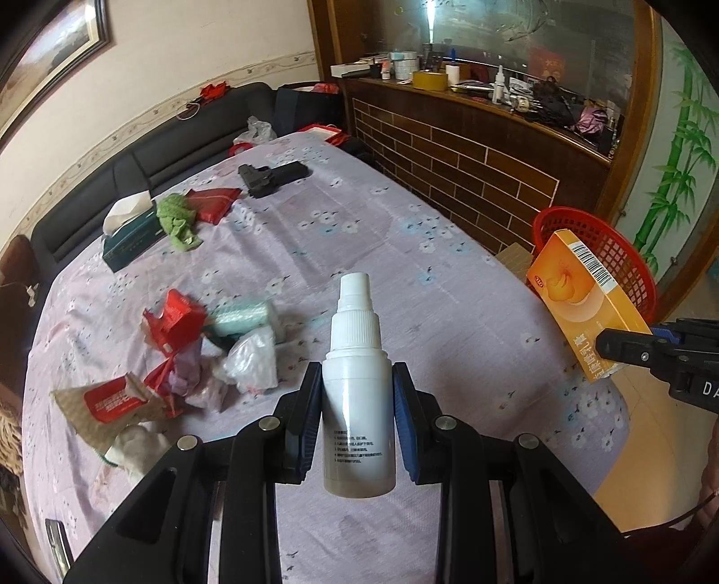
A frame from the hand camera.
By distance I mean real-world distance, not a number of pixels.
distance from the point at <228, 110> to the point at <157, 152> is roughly 437 millimetres
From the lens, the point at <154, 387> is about 172 millimetres away.
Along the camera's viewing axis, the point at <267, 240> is 357 millimetres out.
